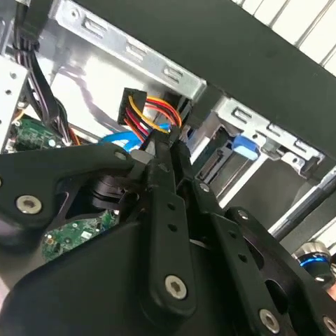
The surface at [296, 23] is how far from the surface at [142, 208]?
30.2 cm
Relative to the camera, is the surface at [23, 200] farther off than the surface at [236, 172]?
no
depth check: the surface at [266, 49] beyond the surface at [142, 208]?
yes
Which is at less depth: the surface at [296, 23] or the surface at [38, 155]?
the surface at [38, 155]
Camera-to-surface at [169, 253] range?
7.1 cm
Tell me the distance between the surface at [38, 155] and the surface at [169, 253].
5.1 cm
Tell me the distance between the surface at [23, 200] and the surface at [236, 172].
15.8 cm
